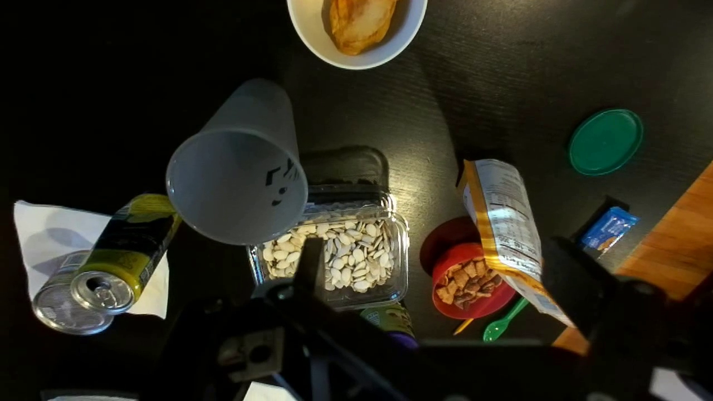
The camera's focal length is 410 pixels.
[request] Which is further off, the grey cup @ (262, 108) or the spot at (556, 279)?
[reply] grey cup @ (262, 108)
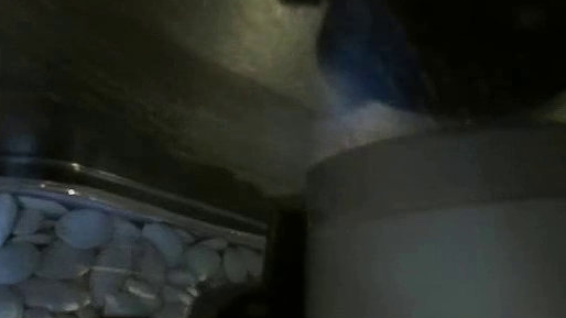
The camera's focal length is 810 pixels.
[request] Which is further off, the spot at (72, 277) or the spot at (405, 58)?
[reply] spot at (72, 277)
